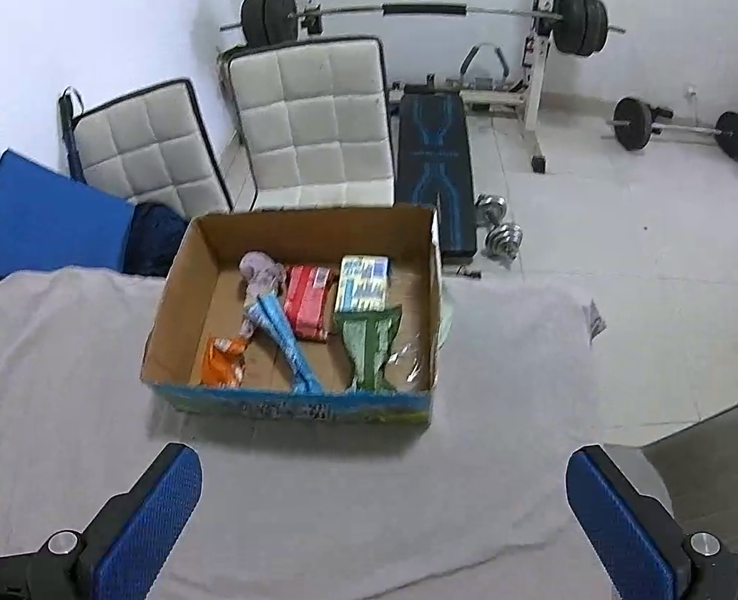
The photo places pixel [600, 115] at a depth of 2.01 m.
The distance between the lens and pixel [736, 146] is 1.75 m.
Comparing how far pixel [620, 308] and pixel [99, 357] are from the camera, the nearer is pixel [99, 357].
Pixel [610, 333] appears at a camera distance of 1.29 m.
Looking at pixel [673, 579] and pixel [82, 483], the camera sits closer to pixel [673, 579].
The distance from pixel [673, 579] to pixel [82, 483] is 0.62 m.
The 3D distance between pixel [610, 333] and pixel [736, 146] comes to 1.70 m.
